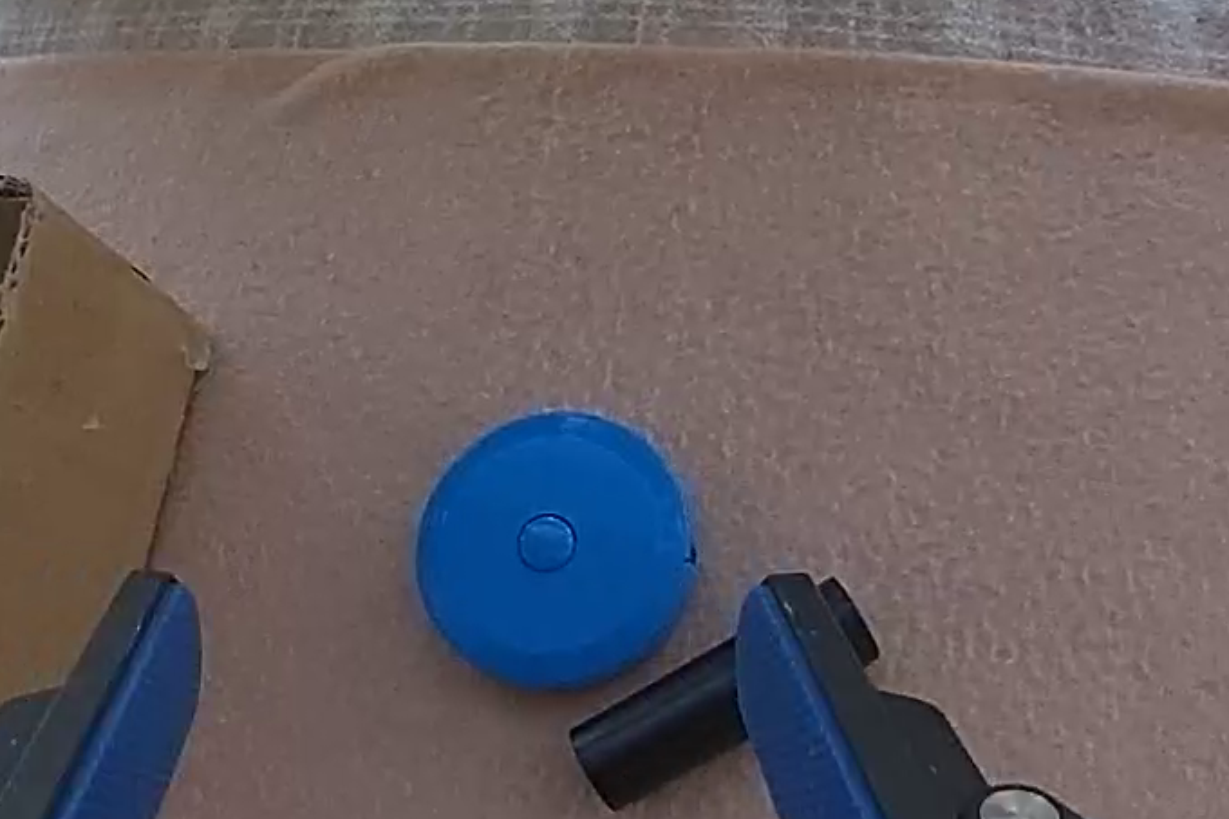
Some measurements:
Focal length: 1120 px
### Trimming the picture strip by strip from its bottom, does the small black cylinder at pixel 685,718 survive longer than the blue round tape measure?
No

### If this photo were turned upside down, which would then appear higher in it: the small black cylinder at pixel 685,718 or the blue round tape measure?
The small black cylinder

